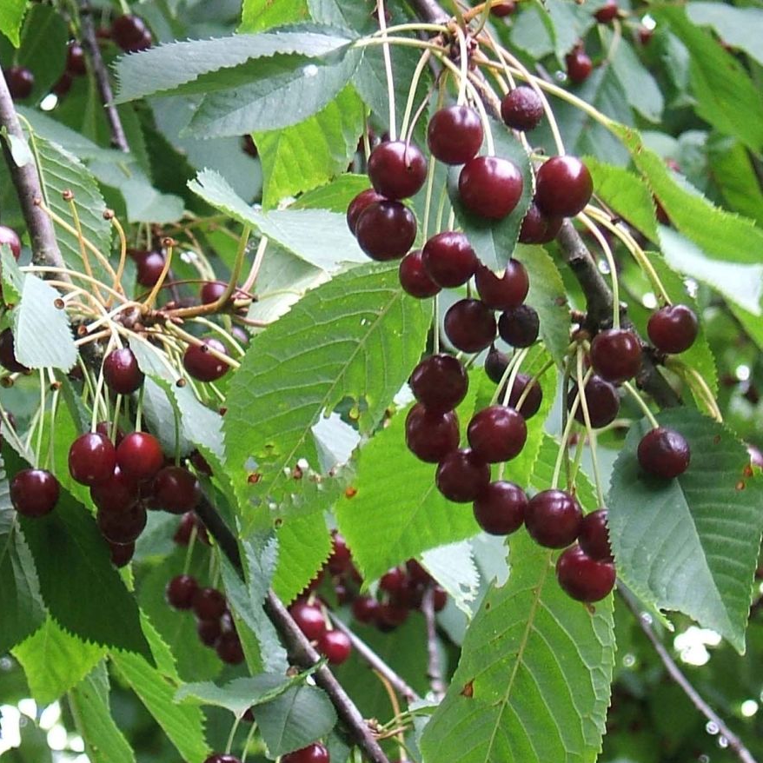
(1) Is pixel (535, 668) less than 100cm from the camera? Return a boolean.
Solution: true
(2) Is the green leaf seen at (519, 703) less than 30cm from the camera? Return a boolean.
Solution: false
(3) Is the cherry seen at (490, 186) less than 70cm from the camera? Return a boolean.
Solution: true
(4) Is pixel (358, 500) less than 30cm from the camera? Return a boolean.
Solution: false
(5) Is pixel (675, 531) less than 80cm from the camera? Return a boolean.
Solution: true
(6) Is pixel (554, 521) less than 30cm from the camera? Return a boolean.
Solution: false
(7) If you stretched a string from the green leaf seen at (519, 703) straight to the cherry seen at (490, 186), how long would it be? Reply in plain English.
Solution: Looks like 16.4cm.
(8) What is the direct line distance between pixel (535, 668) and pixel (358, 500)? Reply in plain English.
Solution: Close to 10.1cm.
